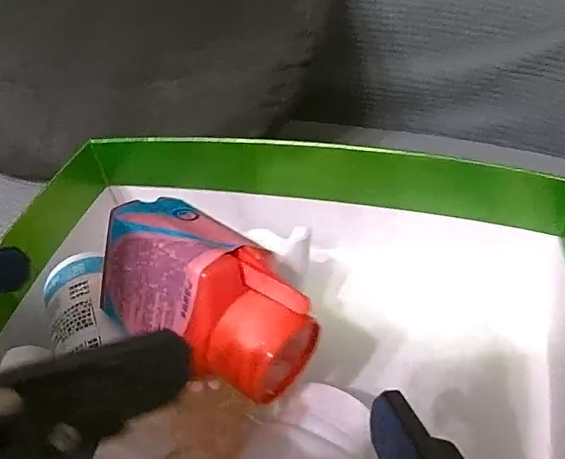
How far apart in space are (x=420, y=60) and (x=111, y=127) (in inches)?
10.56

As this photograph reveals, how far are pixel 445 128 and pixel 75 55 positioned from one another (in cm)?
32.4

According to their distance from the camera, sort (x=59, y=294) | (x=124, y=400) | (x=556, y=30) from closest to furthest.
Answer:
(x=124, y=400) < (x=59, y=294) < (x=556, y=30)

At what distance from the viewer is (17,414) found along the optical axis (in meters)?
0.055

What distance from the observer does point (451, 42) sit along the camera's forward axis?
34.7 centimetres

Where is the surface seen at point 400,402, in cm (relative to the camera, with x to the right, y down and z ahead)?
(3.1, 4.3, 10.2)

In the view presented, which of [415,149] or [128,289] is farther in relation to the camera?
[415,149]

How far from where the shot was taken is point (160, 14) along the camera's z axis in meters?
0.268

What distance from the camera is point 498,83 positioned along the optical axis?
0.348m

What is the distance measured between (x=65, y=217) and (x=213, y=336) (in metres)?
0.143

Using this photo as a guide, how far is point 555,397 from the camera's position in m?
0.161

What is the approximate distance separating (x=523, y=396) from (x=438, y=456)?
0.406 ft

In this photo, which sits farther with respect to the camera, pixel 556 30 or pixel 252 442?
pixel 556 30

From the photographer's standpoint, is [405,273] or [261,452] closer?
[261,452]

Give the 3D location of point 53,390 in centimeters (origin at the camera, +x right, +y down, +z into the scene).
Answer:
(-3.9, 2.7, 6.4)

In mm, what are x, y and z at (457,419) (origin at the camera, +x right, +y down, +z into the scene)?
(79, 80, 168)

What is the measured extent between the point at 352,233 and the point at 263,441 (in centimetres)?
12.6

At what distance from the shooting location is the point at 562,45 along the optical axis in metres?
0.310

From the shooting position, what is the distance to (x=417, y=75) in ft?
1.211

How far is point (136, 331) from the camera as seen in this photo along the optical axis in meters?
0.151

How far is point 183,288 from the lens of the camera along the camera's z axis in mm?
133

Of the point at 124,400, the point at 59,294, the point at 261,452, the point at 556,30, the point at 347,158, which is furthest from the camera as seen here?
the point at 556,30

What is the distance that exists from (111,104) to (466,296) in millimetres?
251
